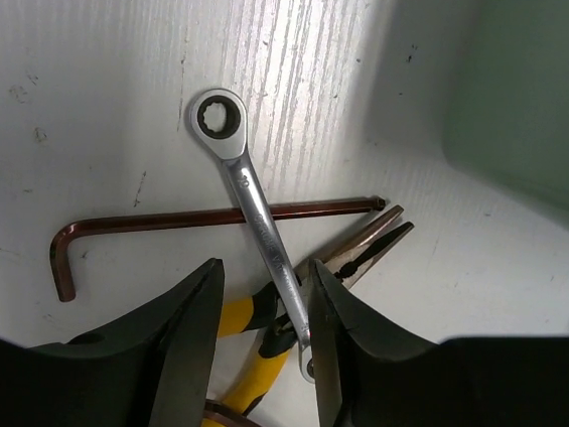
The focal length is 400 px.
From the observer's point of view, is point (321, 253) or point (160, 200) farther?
point (321, 253)

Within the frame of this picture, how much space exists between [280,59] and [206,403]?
0.158 metres

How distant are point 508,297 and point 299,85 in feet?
0.561

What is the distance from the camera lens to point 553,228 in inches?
8.48

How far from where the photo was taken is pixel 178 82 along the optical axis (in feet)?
0.490

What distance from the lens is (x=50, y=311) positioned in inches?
6.56

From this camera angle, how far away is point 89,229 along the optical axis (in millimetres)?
156

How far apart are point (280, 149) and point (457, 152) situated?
0.264 feet

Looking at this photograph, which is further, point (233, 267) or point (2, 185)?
point (233, 267)

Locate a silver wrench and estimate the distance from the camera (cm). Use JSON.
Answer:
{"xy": [252, 198], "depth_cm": 16.4}

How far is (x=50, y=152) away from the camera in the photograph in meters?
0.147

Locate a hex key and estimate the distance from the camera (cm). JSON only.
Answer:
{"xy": [160, 222], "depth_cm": 16.2}

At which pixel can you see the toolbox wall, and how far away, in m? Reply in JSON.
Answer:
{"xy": [532, 78], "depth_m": 0.131}

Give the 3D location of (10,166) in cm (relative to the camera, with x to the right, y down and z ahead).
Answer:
(-10.3, -1.8, 14.5)

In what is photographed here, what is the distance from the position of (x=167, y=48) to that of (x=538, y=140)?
130 mm

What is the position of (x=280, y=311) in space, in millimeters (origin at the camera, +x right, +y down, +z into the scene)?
(-2, 46, 182)

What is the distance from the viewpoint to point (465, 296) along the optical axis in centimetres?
21.7

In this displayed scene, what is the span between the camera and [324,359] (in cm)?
9.3

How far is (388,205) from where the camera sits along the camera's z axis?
187 millimetres

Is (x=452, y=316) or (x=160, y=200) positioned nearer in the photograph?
(x=160, y=200)
